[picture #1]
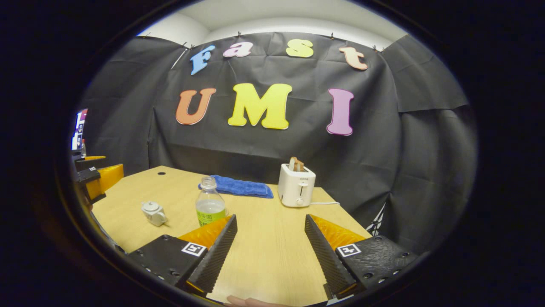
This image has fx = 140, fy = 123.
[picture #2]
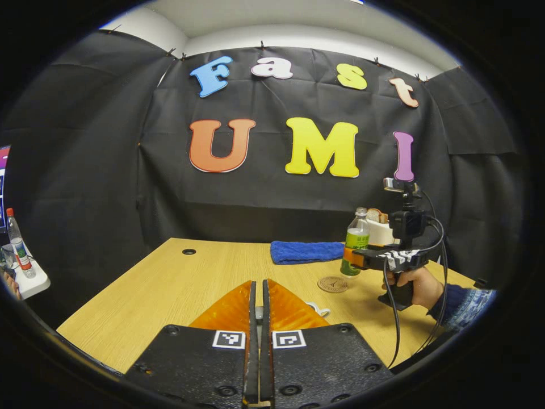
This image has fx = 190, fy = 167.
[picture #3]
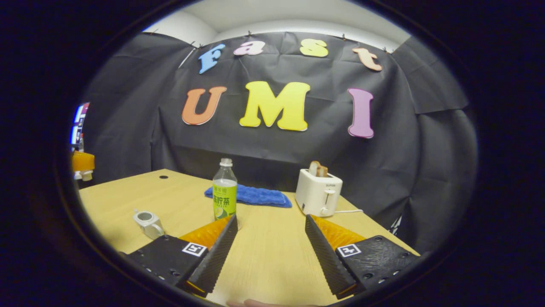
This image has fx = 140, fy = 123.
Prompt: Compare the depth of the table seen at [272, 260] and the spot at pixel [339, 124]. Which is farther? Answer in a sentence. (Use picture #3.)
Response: Looking at the table seen at [272, 260] and the spot at pixel [339, 124], the one further back is the spot at pixel [339, 124].

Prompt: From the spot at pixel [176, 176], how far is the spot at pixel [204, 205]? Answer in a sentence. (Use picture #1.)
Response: The distance from the spot at pixel [176, 176] to the spot at pixel [204, 205] is 25.9 inches.

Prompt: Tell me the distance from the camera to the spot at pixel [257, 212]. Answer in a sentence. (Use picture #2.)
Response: Along the camera's viewing axis, the spot at pixel [257, 212] is 29.6 inches out.

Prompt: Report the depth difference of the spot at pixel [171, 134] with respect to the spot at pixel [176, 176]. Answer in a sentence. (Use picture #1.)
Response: The spot at pixel [171, 134] sits deeper in the scene than the spot at pixel [176, 176], by 5.8 inches.

